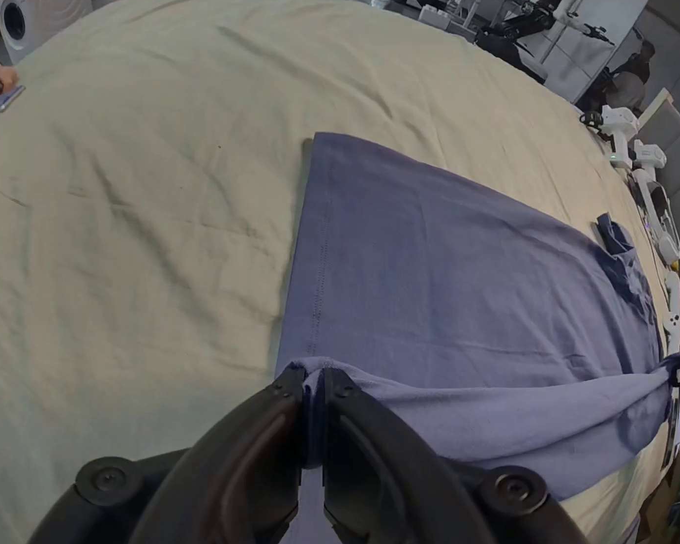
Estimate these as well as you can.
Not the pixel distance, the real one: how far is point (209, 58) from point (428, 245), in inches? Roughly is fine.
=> about 13 in
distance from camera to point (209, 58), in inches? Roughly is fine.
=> about 10 in
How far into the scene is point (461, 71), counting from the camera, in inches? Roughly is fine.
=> about 16 in
